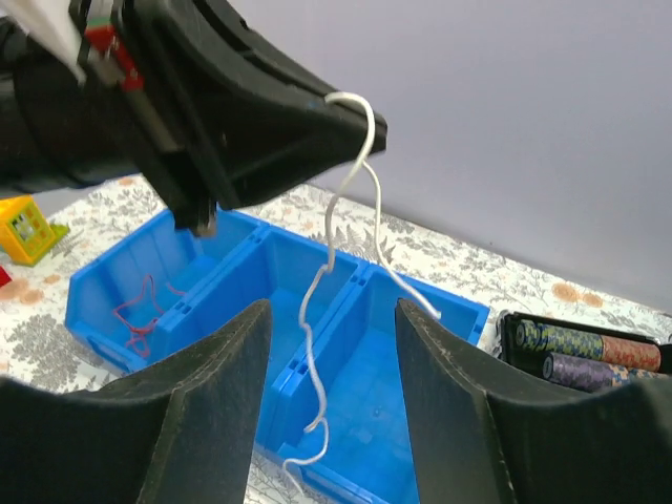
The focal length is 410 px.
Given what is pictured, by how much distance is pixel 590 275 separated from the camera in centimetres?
65.0

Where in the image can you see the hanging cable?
(305, 311)

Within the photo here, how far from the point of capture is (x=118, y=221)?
0.745 m

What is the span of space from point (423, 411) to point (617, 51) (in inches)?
21.57

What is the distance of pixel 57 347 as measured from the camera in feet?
1.801

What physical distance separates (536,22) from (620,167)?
21.7 centimetres

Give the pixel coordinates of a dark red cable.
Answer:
(138, 316)

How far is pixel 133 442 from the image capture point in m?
0.052

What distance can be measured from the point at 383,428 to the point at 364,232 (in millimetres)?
354

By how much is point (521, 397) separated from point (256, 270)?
51.3cm

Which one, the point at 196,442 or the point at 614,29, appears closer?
the point at 196,442

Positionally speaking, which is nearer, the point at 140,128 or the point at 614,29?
the point at 140,128

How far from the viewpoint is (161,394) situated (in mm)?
64

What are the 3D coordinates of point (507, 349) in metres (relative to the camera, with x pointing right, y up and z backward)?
(0.218, -0.118, -0.523)

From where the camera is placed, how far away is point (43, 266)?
0.659 metres

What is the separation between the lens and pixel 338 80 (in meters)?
0.664

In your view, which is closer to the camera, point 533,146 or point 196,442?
point 196,442

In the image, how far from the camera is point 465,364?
0.282 ft

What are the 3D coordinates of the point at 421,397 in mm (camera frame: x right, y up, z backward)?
(21, -35, -102)
